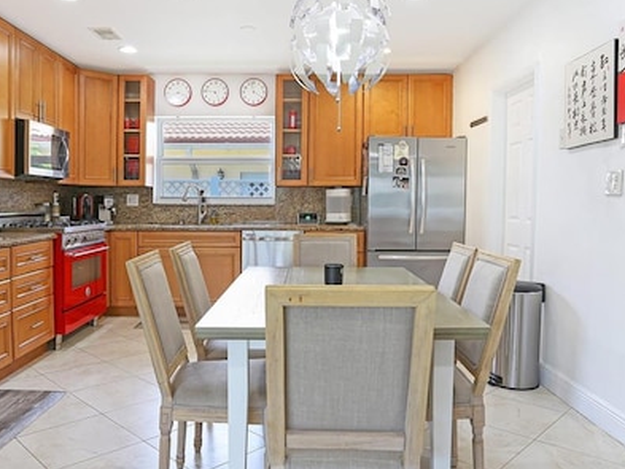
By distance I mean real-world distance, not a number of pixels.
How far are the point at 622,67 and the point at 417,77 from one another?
292 cm

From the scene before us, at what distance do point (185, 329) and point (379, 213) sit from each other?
206 cm

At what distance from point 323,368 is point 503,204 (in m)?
3.39

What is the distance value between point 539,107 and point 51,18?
3389 mm

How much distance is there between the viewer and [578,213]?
3.08 meters

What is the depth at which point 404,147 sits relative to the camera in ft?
16.4

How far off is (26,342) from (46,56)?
243 cm

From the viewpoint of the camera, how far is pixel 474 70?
483 cm

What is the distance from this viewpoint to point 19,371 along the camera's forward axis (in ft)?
12.4

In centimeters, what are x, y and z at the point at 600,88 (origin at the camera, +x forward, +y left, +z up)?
(285, -144, 73)

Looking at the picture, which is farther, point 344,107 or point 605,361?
point 344,107

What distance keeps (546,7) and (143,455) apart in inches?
134

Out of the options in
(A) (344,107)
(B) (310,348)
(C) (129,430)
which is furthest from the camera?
(A) (344,107)

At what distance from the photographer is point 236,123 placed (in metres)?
5.81

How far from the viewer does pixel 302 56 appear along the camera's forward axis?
8.40 feet

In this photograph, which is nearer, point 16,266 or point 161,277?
point 161,277

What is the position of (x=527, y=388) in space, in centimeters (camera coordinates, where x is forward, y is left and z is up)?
(338, -130, -94)

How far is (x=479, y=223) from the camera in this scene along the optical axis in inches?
188

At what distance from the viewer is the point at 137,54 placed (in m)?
5.00

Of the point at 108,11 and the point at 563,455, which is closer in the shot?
the point at 563,455

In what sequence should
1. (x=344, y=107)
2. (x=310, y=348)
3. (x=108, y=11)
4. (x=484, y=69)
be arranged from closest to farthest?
1. (x=310, y=348)
2. (x=108, y=11)
3. (x=484, y=69)
4. (x=344, y=107)

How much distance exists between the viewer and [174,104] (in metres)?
5.77

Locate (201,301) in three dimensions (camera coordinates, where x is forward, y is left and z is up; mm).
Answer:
(2614, 525, -316)
